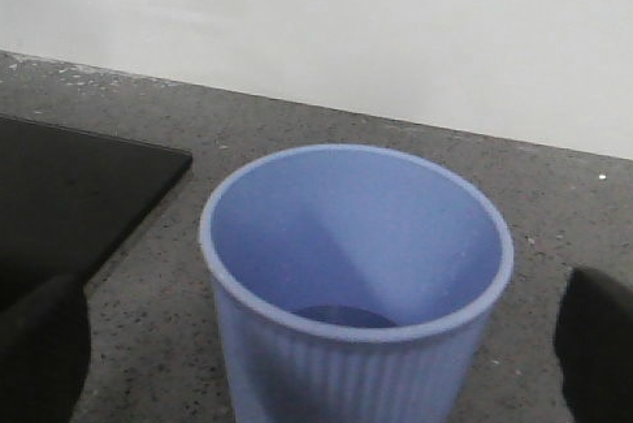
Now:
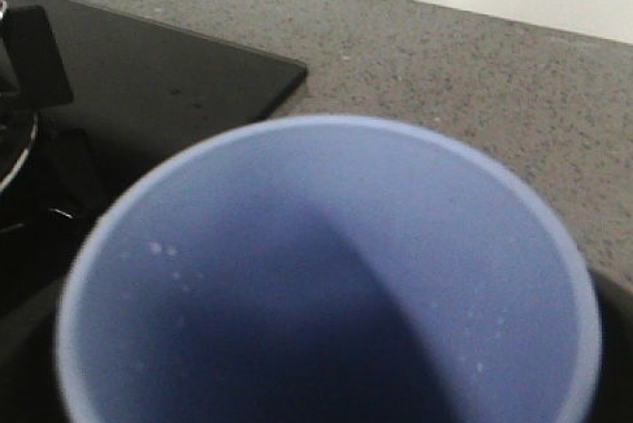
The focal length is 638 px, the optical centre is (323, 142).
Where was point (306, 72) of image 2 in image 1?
[191, 159]
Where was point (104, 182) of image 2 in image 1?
[16, 265]
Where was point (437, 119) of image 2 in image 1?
hidden
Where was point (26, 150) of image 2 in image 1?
out of view
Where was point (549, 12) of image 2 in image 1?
[382, 105]
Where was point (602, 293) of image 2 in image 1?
on the gripper
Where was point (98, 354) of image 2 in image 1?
on the gripper
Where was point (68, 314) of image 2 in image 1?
on the gripper
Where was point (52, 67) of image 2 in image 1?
out of view
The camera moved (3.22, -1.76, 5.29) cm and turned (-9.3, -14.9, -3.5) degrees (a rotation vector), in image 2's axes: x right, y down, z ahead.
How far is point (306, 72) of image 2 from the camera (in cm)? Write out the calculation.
Same point in image 1: (191, 159)
Lens distortion: small
With the camera's turn undone = (191, 159) rotated by (9.3, 14.9, 3.5) degrees = (361, 52)
Parallax in x = 361 - 306 = 55 px
Pixels from centre = 361 - 323 = 38 px
Depth = (focal length * move right - pixels from centre * move ahead) / parallax = (638 * 3.22 - 38 * 5.29) / 55 = (2054.36 - 201.02) / 55 = 1853.34 / 55 = 33.7 cm
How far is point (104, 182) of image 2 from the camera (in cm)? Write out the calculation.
Same point in image 1: (16, 265)
Lens distortion: small
With the camera's turn undone = (16, 265) rotated by (9.3, 14.9, 3.5) degrees = (201, 141)
Parallax in x = 201 - 104 = 97 px
Pixels from centre = 201 - 323 = -122 px
Depth = (focal length * move right - pixels from centre * move ahead) / parallax = (638 * 3.22 - (-122) * 5.29) / 97 = (2054.36 - (-645.38)) / 97 = 2699.74 / 97 = 27.8 cm
